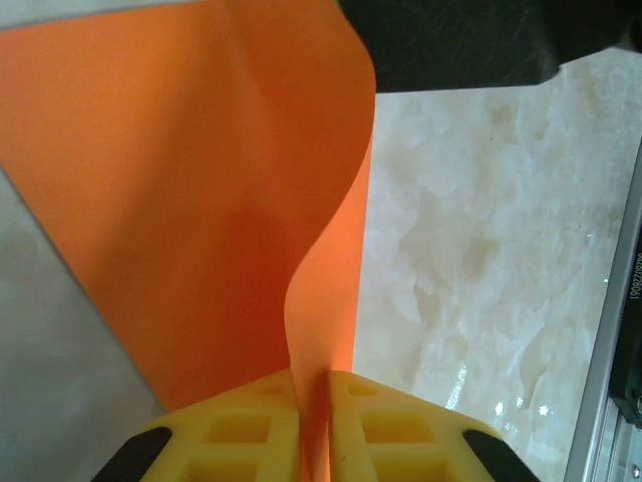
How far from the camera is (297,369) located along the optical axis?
0.276 ft

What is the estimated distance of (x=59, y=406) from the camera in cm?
7.8

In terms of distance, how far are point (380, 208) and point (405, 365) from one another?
0.057 m

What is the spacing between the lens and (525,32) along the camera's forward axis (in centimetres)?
6.0

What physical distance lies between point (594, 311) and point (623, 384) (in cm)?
6.3

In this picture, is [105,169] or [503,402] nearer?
[105,169]

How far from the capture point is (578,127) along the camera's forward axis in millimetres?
248

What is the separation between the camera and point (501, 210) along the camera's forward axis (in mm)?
186

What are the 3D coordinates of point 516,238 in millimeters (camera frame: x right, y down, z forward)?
(100, -3, 195)

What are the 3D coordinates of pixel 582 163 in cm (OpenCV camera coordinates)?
(17.2, -5.2, 25.1)

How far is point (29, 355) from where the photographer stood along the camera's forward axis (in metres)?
0.075

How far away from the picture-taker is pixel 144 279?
0.088 m

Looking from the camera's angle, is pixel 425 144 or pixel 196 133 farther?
pixel 425 144

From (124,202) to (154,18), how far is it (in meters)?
0.042

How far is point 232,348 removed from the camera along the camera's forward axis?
0.099m

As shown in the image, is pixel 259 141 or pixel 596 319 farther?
pixel 596 319

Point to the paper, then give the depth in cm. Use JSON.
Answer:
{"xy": [202, 201], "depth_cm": 9.5}

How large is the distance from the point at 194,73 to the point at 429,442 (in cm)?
9.2

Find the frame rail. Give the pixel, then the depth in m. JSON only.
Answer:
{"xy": [612, 332], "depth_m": 0.282}
